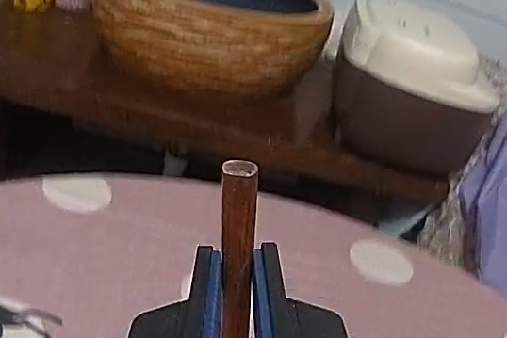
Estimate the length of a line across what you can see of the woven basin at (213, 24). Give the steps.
Actual size: about 34.6 cm
Opposite edges: (90, 5), (321, 49)
Size in pixels = sqrt((321 - 90)^2 + (49 - 5)^2) = 235 px
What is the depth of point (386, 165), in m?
0.781
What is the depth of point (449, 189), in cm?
79.4
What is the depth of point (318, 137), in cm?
81.0
